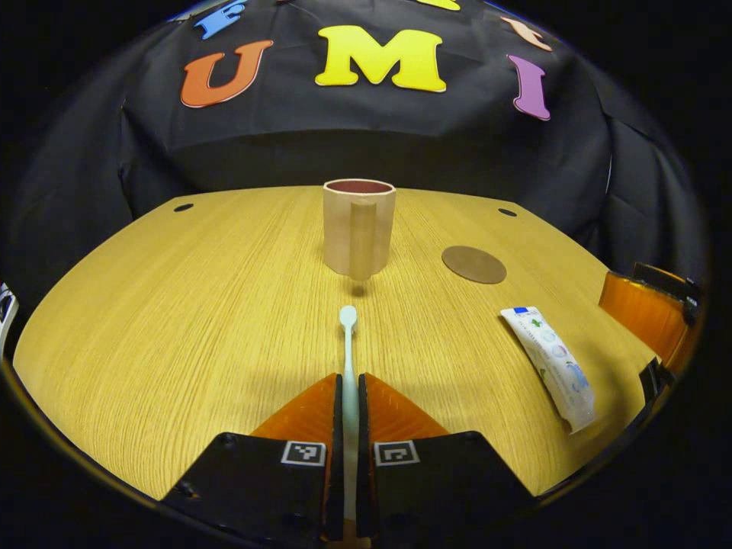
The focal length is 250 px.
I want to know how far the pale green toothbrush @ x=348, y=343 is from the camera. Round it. 17 cm
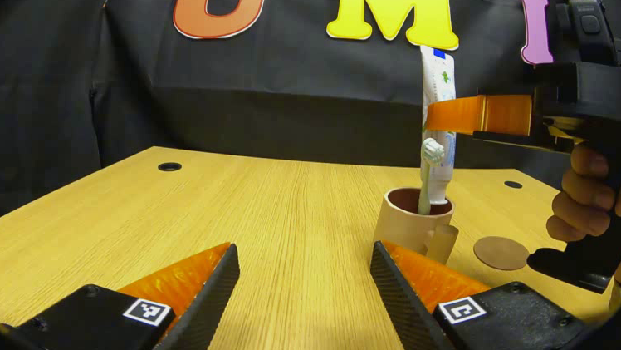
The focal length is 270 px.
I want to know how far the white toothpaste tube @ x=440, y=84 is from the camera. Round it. 21 cm
